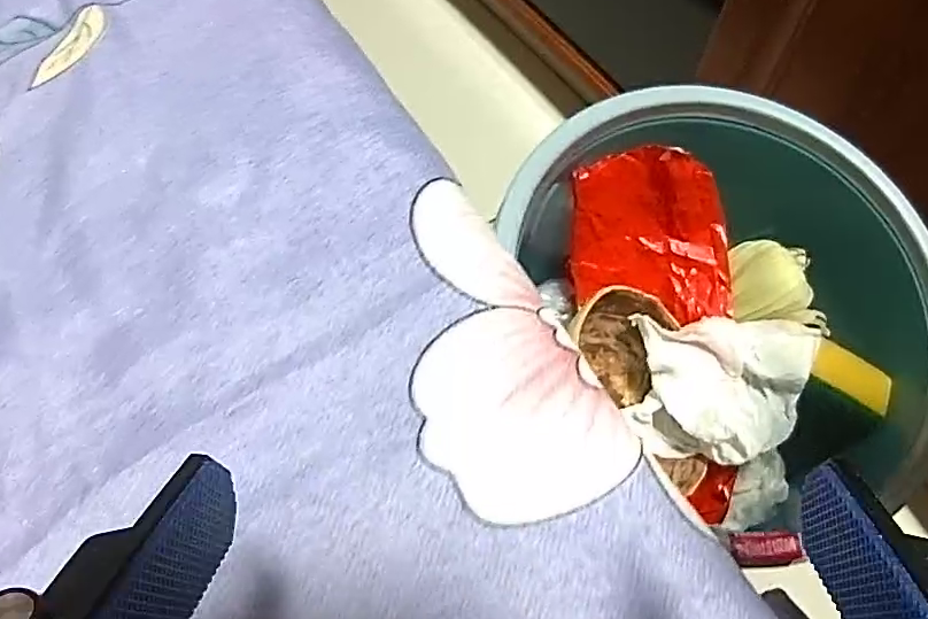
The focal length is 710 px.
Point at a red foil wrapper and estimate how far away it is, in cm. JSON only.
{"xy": [650, 233], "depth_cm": 35.2}
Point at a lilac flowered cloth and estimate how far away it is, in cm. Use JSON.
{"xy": [76, 207], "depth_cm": 21.9}
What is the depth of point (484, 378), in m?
0.203
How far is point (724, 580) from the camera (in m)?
0.181
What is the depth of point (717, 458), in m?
0.297
